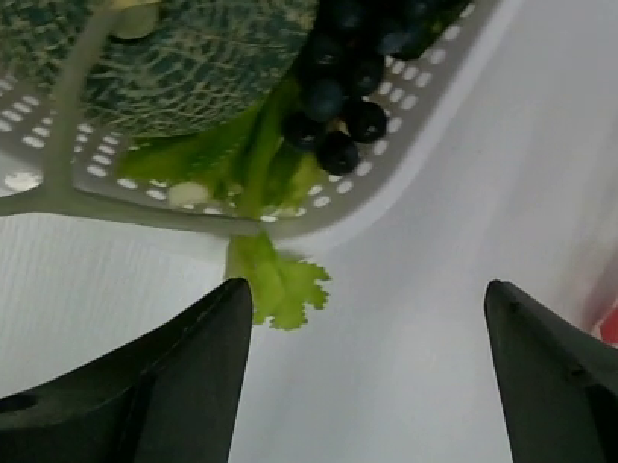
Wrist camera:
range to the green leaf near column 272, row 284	24 centimetres
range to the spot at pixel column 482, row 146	34 centimetres
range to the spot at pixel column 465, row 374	39 centimetres
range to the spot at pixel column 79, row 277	31 centimetres
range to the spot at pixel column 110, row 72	19 centimetres
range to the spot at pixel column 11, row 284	31 centimetres
